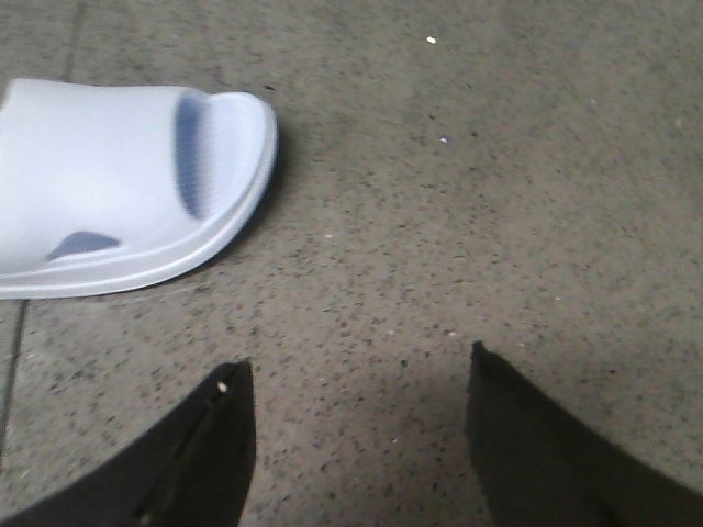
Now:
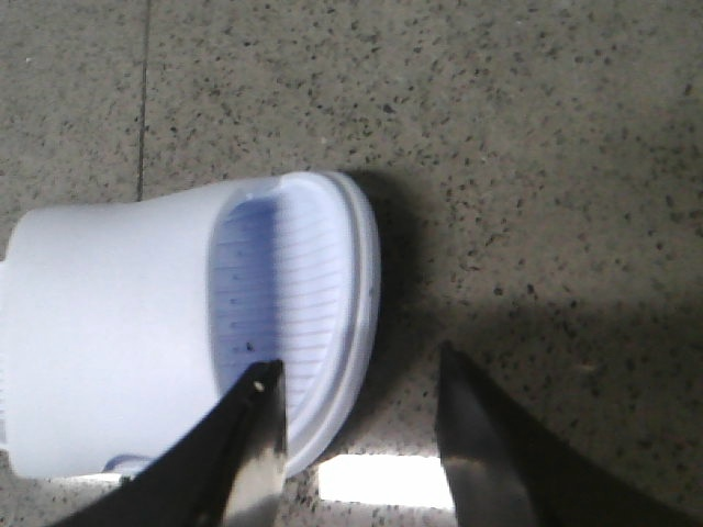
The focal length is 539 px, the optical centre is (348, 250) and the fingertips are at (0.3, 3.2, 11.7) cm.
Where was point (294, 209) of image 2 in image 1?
[219, 116]
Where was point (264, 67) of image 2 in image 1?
[179, 58]
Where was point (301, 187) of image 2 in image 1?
[225, 103]
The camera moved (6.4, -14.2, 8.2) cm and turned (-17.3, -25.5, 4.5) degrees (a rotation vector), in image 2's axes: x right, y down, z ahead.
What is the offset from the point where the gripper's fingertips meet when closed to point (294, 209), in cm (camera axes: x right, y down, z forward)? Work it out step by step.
Match in image 1: (219, 116)
Lens distortion: small
Corrected for the turn = (219, 116) rotated by (17.3, 25.5, -4.5) degrees = (445, -74)
Shift in y = -74 − 209 = -283 px
Pixels from centre = -74 − 250 = -324 px
Depth = (focal length × move down − pixels from centre × move ahead) ÷ shift = (539 × (-14.2) − (-324) × 8.2) ÷ (-283) = (-7653.8 − (-2656.8)) ÷ (-283) = -4997 ÷ (-283) = 17.7 cm
Right of the camera = (x − centre x) × depth ÷ focal length = (294 − 348) × 17.7 ÷ 539 = -1.8 cm
Down from the camera = (y − centre y) × depth ÷ focal length = (209 − 250) × 17.7 ÷ 539 = -1.3 cm
From the fingertips = (right, down, depth) − fingertips = (-1.8, -1.3, 17.7) − (0.3, 3.2, 11.7) = (-2.1, -4.5, 6.0) cm
Is that point where the fingertips would close? no
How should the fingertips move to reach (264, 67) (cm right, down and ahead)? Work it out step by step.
Match in image 1: (179, 58)
Lens distortion: small
Corrected for the turn = (179, 58) rotated by (17.3, 25.5, -4.5) degrees = (396, -134)
Shift in y = -134 − 67 = -201 px
Pixels from centre = -134 − 250 = -384 px
Depth = (focal length × move down − pixels from centre × move ahead) ÷ shift = (539 × (-14.2) − (-384) × 8.2) ÷ (-201) = (-7653.8 − (-3148.8)) ÷ (-201) = -4505 ÷ (-201) = 22.4 cm
Right of the camera = (x − centre x) × depth ÷ focal length = (264 − 348) × 22.4 ÷ 539 = -3.5 cm
Down from the camera = (y − centre y) × depth ÷ focal length = (67 − 250) × 22.4 ÷ 539 = -7.6 cm
From the fingertips = (right, down, depth) − fingertips = (-3.5, -7.6, 22.4) − (0.3, 3.2, 11.7) = (-3.8, -10.8, 10.7) cm
Is that point where the fingertips would close? no
